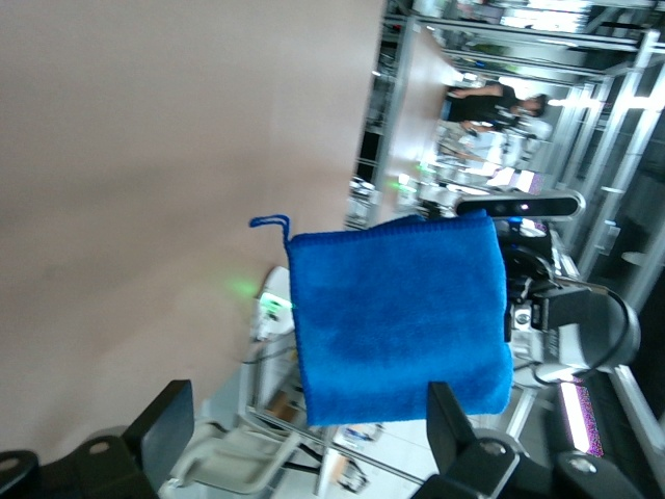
The Euclidean distance from the gripper fingertips to the towel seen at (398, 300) is 3.3 inches.
